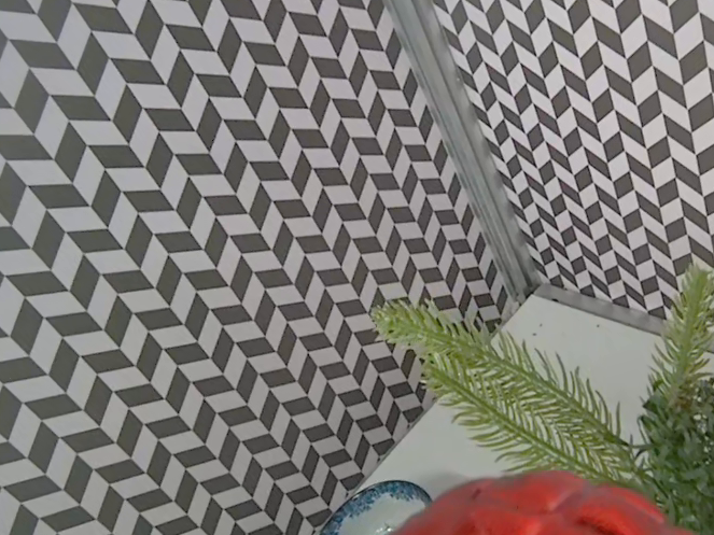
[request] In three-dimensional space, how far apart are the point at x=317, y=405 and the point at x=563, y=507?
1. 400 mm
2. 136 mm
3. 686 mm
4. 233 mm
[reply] 3
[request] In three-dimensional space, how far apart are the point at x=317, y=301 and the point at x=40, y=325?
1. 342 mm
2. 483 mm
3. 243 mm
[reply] 3
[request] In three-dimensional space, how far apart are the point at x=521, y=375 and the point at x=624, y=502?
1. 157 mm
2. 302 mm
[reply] 1
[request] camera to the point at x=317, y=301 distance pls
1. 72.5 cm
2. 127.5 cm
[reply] 1
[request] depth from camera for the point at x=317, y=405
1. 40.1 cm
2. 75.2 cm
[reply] 2
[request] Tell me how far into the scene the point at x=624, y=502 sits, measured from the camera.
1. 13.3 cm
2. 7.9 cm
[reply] 2
